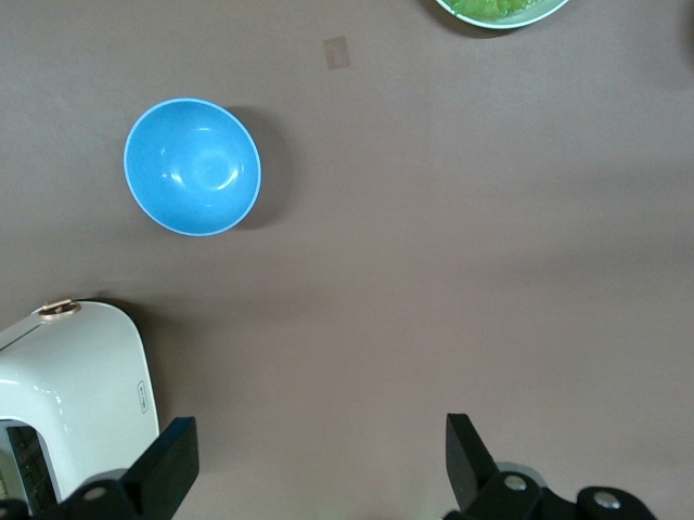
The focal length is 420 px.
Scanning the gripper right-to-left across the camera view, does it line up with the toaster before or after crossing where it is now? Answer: after
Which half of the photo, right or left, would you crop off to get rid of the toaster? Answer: left
